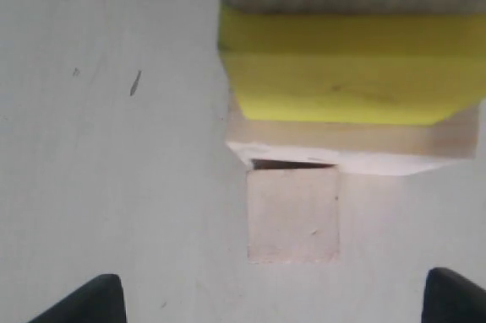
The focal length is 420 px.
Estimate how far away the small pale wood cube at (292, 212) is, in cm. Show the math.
Real span ≈ 4.0 cm
Edges: (292, 168), (294, 262)
Span in the image = √((294 - 292)² + (262 - 168)²) = 94 px
Depth = focal length × real span / span in the image = 420 × 4.0 / 94 = 17.9 cm
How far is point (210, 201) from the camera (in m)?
0.219
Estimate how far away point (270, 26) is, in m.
0.075
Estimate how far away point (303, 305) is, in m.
0.214
